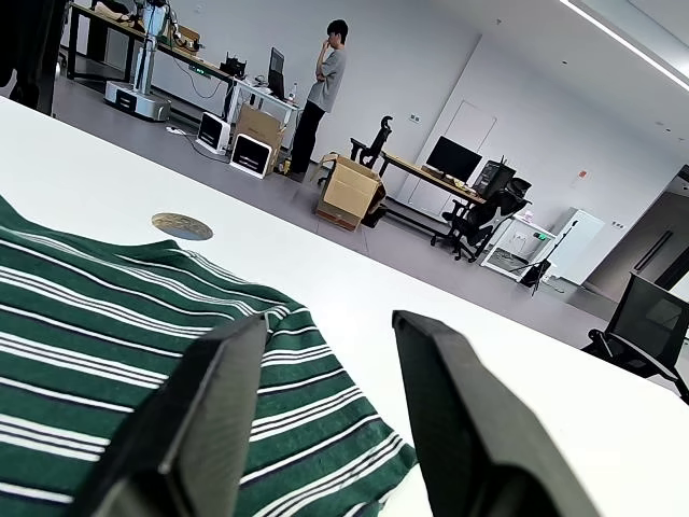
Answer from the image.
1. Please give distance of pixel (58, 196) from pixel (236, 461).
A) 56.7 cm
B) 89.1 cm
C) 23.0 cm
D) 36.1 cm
D
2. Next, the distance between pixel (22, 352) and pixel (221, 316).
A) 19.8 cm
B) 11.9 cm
B
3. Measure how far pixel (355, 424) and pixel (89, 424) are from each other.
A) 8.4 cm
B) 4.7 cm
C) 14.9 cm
C
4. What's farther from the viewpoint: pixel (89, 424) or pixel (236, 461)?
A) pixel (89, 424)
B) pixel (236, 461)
A
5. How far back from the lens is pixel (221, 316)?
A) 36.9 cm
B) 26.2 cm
B
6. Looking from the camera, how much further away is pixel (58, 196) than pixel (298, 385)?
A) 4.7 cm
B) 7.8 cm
B
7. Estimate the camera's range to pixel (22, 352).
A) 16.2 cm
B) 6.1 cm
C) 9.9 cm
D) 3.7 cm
A
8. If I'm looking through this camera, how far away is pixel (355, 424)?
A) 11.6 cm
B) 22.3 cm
B
